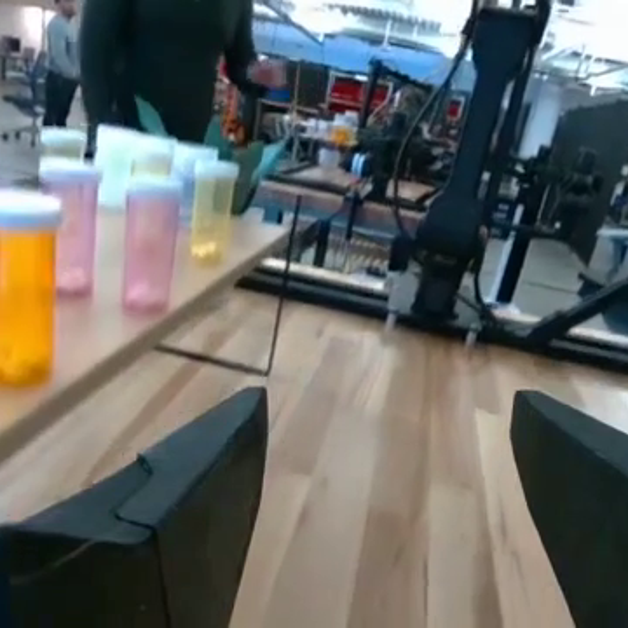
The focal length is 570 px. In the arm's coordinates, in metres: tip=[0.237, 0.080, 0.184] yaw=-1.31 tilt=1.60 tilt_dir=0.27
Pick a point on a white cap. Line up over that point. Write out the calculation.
White cap: at (21, 210)
Where the gripper would land: below the picture
Error right in the picture ~ -0.113 m
Error up in the picture ~ 0.070 m
Picture right, in the arm's axes = (cos(yaw), sin(yaw)) = (cos(-1.31), sin(-1.31)) = (0.258, -0.966)
Picture up, in the arm's axes = (-sin(yaw), cos(yaw)) = (0.966, 0.258)
Move = error right * picture right + error up * picture up = -0.113 * (0.258, -0.966) + 0.070 * (0.966, 0.258) = (0.038, 0.127) m
Target = tip + move = (0.237, 0.080) + (0.038, 0.127) = (0.275, 0.207) m
Length of the move = sqrt(0.038**2 + 0.127**2) = 0.133 m
Lined up before moving (within 0.02 m)? 0.133 >= 0.02, so no
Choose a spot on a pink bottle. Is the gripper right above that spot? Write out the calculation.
Pink bottle: at (68, 175)
Where the gripper would land: below the picture
Error right in the picture ~ -0.138 m
Error up in the picture ~ 0.154 m
Picture right, in the arm's axes = (cos(yaw), sin(yaw)) = (cos(-1.31), sin(-1.31)) = (0.258, -0.966)
Picture up, in the arm's axes = (-sin(yaw), cos(yaw)) = (0.966, 0.258)
Move = error right * picture right + error up * picture up = -0.138 * (0.258, -0.966) + 0.154 * (0.966, 0.258) = (0.113, 0.173) m
Target = tip + move = (0.237, 0.080) + (0.113, 0.173) = (0.350, 0.253) m
Length of the move = sqrt(0.113**2 + 0.173**2) = 0.207 m
Lined up (within 0.02 m)? 0.207 >= 0.02, so no
